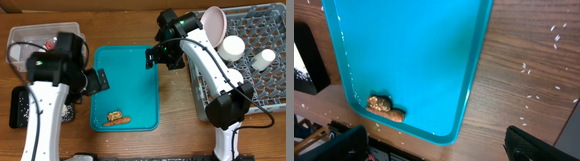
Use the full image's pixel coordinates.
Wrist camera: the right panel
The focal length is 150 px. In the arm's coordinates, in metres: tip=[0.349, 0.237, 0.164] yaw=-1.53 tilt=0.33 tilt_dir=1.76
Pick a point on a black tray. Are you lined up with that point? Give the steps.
Black tray: pixel (307, 58)
Where the gripper would land: (469, 57)
Offset right in the image ≈ -0.368 m
Offset up in the image ≈ -0.036 m
Image right, in the arm's axes = (cos(yaw), sin(yaw)) = (cos(-1.53), sin(-1.53)) = (0.041, -0.999)
Image up, in the arm's axes = (-sin(yaw), cos(yaw)) = (0.999, 0.041)
Move = offset right × image right + offset up × image up = -0.368 × (0.041, -0.999) + (-0.036) × (0.999, 0.041) = (-0.051, 0.366) m
New position = tip + move = (0.349, 0.237) + (-0.051, 0.366) = (0.298, 0.603) m
Distance to move = √((-0.051)² + 0.366²) = 0.370 m
Lined up (within 0.02 m)? 0.370 ≥ 0.02, so no
